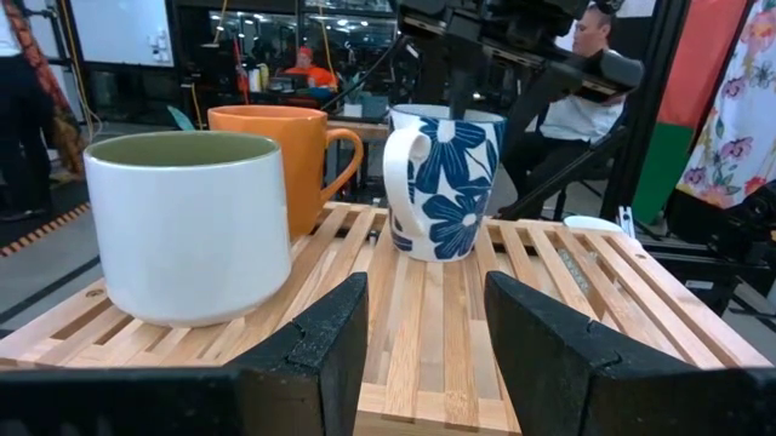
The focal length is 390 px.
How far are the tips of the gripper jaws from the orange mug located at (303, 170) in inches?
8.3in
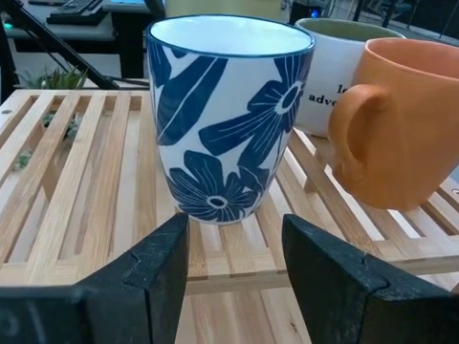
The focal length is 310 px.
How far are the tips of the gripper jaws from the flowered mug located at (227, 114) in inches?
2.2in
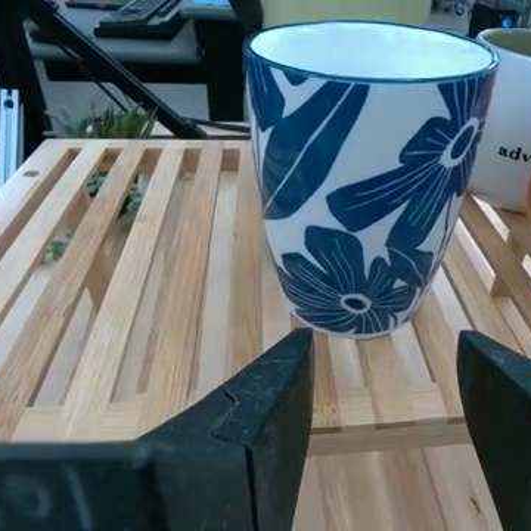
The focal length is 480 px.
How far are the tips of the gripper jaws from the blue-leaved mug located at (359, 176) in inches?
2.2in
